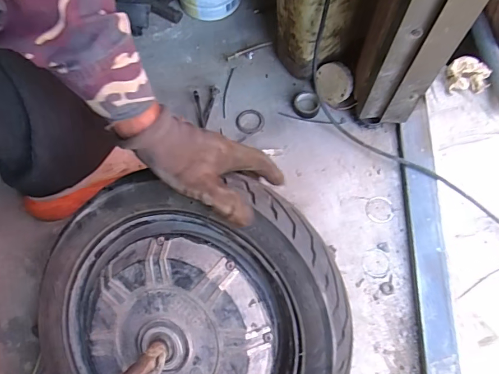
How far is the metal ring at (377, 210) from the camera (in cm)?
62.6
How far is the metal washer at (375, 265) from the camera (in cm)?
60.0
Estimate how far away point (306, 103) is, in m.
0.686
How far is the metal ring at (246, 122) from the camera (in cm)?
69.7
